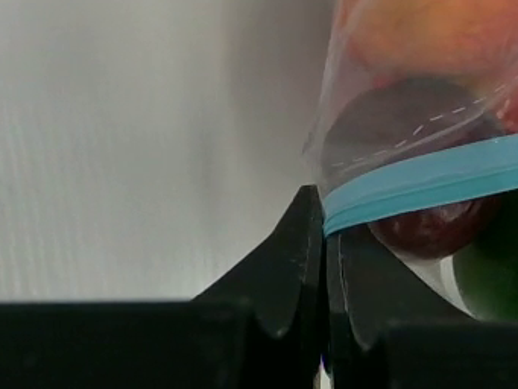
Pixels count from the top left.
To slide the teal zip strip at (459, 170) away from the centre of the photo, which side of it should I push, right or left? Left
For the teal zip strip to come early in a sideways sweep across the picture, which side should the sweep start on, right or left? Right
